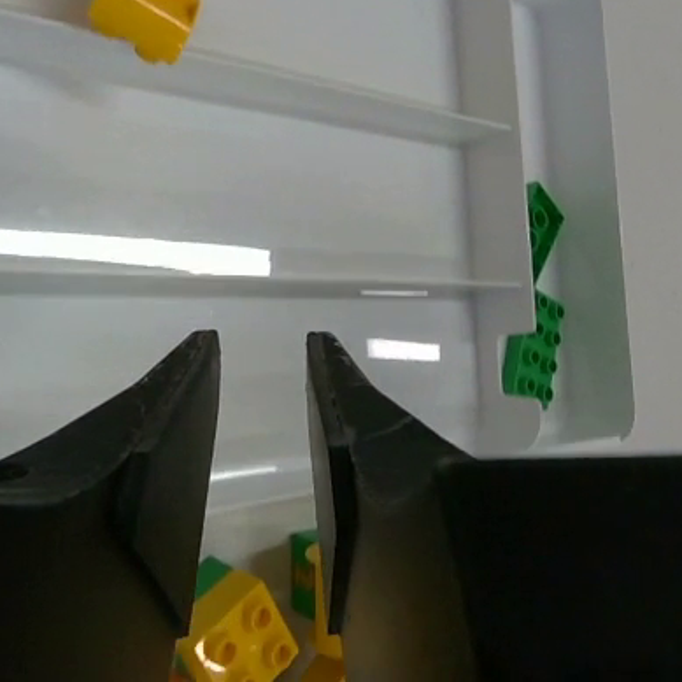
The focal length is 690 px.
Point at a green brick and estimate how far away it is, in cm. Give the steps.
Pixel: (300, 540)
Endpoints: (303, 532), (303, 616)
Apparent size = 616 - 532 = 84 px
Actual size ≈ 3.3 cm
Depth = focal length * actual size / apparent size = 690 * 3.3 / 84 = 27.1 cm
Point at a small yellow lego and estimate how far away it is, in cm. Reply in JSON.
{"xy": [144, 6], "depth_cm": 21.7}
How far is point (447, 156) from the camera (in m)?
0.362
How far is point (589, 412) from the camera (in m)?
0.391
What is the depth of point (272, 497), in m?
0.282
